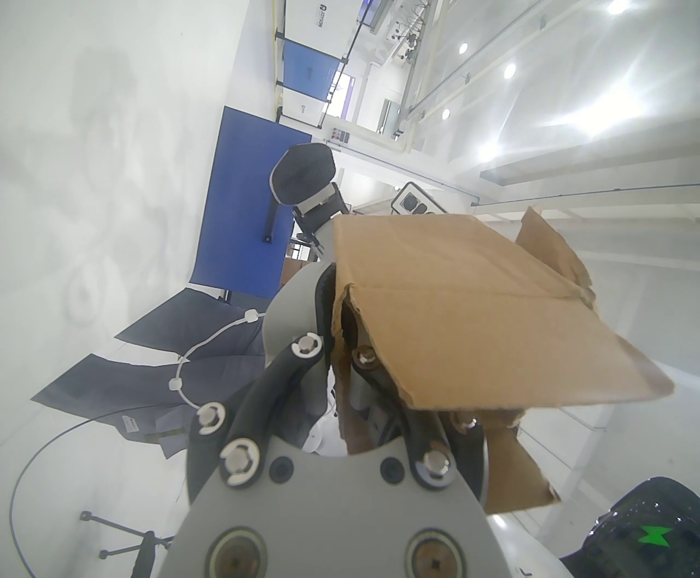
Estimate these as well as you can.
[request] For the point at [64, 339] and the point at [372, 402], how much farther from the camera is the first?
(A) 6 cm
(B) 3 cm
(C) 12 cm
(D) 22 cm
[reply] C
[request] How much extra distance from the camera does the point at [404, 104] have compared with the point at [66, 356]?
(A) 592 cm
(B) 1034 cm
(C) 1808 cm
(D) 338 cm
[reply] A
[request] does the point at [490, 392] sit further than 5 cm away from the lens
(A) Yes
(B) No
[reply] A
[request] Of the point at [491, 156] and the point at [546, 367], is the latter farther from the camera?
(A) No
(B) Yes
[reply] A
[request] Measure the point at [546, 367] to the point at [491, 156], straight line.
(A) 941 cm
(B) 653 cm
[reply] B
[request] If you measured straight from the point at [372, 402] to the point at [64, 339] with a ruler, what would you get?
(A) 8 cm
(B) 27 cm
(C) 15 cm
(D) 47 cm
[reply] B
